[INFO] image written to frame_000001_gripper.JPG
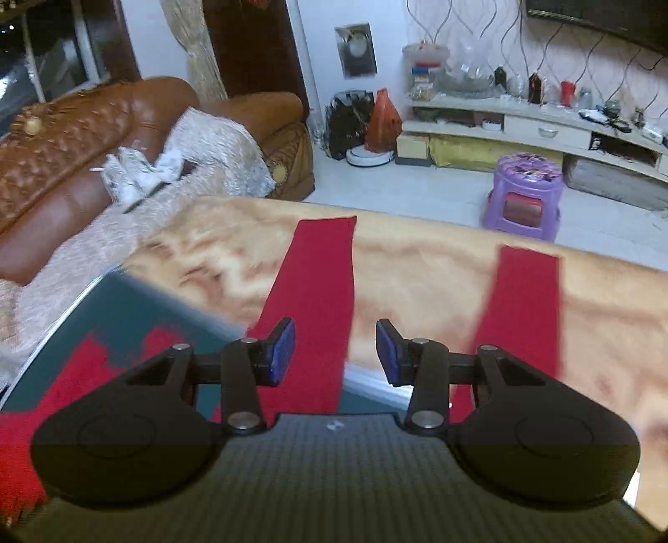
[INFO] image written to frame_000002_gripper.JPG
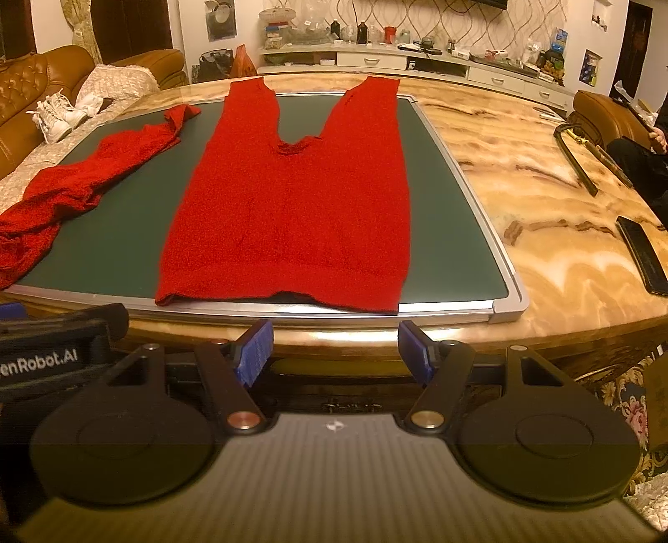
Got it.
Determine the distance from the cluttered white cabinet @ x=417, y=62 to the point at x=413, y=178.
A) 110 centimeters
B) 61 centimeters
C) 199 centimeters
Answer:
C
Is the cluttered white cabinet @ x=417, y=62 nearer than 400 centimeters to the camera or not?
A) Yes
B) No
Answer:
A
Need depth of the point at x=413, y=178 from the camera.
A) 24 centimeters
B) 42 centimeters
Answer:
B
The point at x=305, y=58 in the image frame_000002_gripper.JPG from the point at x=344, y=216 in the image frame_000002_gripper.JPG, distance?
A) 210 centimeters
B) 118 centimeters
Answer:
A
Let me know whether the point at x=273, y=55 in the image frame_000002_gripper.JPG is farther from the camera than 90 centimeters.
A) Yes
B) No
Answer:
A
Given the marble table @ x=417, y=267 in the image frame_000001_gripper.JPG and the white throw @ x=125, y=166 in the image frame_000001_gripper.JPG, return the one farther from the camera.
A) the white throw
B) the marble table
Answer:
A
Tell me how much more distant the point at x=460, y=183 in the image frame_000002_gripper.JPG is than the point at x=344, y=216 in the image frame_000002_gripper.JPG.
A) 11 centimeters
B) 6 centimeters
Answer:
B
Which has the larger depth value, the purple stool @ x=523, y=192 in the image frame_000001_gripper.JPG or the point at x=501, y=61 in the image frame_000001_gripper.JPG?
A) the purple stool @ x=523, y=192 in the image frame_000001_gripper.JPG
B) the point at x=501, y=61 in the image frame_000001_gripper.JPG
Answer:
B
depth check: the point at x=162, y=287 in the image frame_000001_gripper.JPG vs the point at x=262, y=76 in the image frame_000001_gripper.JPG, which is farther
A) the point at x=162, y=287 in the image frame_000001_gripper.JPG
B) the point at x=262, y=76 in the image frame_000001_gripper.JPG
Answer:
B
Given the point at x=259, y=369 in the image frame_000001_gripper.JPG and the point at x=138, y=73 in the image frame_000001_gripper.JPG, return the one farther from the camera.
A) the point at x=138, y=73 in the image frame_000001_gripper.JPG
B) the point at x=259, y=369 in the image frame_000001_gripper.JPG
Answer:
A
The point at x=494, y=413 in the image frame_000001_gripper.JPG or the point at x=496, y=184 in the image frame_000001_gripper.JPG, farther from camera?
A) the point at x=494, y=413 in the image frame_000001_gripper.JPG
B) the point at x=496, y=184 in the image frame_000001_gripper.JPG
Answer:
B
